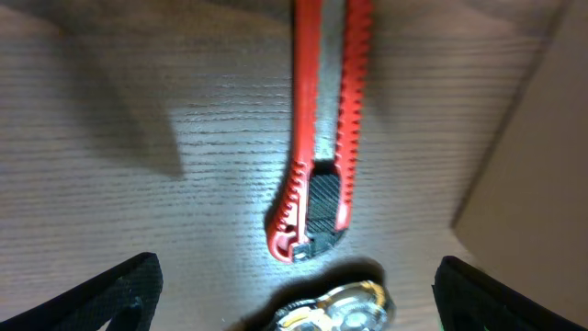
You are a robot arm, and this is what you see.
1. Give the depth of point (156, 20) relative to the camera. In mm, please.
97
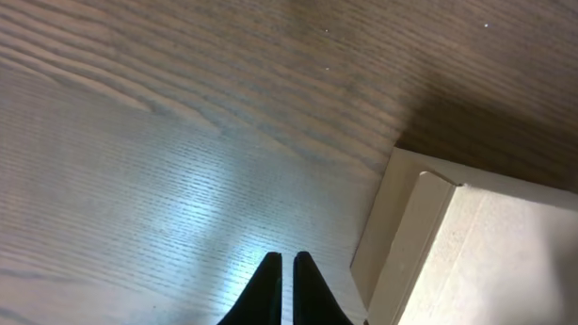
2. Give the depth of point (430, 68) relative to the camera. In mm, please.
265
